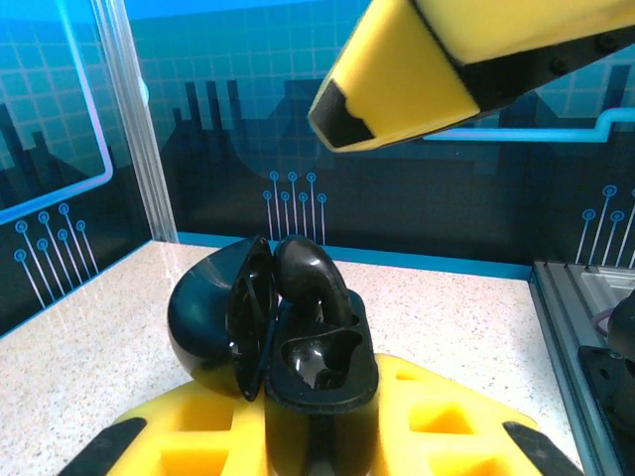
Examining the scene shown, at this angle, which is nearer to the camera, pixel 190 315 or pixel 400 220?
pixel 190 315

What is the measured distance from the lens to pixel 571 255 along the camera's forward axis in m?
0.61

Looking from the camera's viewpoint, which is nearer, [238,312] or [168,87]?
[238,312]

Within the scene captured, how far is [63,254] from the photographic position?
64.1 cm

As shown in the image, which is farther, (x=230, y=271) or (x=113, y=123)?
(x=113, y=123)

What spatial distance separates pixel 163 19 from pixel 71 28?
0.14 m

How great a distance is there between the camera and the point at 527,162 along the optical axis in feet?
1.88

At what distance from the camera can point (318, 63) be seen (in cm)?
60.7

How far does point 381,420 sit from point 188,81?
0.74m

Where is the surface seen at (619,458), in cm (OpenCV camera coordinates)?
(25.7, 18.8, 32.7)

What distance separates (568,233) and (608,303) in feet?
0.41

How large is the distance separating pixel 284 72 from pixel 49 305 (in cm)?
53.9

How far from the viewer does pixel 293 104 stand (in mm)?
648

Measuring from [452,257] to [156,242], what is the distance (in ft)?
1.90

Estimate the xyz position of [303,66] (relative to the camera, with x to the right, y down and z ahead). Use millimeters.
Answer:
(-23, -273, 617)

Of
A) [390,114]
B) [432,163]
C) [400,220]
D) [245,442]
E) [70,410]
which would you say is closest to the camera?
[245,442]

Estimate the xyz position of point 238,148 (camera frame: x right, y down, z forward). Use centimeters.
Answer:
(-14.6, -16.5, 71.6)

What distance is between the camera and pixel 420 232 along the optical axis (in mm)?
675

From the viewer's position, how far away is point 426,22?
12.7cm

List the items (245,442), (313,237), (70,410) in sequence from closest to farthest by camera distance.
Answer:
(245,442), (70,410), (313,237)

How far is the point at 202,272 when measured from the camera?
0.235 feet

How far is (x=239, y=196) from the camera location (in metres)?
0.76

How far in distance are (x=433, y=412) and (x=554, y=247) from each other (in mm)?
653
